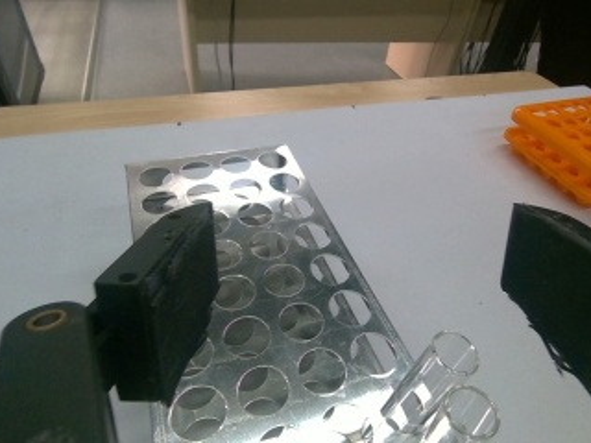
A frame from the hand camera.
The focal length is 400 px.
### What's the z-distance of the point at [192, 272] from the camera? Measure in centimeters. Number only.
8.1

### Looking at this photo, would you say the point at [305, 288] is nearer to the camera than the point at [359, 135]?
yes

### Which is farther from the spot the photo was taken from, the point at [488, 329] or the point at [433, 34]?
point at [433, 34]

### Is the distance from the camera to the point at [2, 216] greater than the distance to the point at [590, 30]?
no

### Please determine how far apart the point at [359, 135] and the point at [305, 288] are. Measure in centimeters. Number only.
28.0

